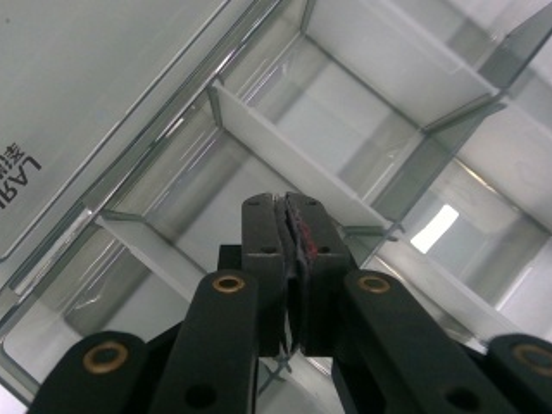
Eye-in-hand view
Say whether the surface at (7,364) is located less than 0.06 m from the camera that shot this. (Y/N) N
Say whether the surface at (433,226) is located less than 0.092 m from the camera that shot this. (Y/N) N
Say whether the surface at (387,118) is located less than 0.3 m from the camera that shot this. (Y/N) Y
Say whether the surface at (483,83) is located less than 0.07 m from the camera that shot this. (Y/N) N
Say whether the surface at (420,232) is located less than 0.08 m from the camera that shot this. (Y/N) N
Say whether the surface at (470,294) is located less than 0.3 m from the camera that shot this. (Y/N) Y
